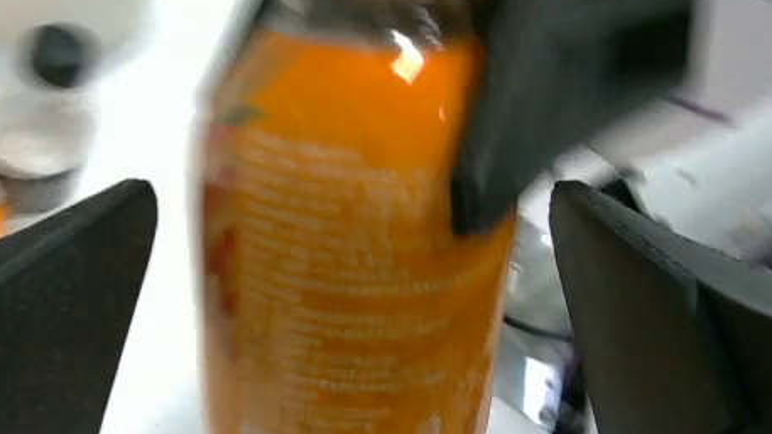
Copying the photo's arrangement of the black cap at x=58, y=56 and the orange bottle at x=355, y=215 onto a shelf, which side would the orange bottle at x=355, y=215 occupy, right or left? right
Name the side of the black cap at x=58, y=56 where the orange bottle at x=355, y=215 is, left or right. right
